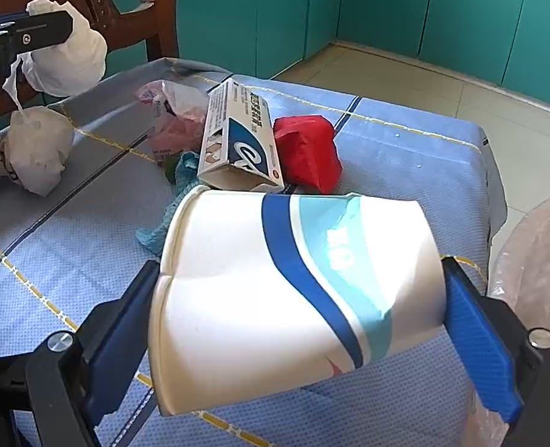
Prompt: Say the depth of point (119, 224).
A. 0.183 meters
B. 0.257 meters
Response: B

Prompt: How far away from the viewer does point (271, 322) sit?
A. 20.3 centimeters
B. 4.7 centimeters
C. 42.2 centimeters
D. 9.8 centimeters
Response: D

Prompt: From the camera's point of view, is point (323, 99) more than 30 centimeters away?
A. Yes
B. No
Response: A

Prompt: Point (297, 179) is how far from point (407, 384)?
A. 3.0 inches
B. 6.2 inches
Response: B

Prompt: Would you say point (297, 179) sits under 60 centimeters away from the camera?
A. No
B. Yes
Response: B

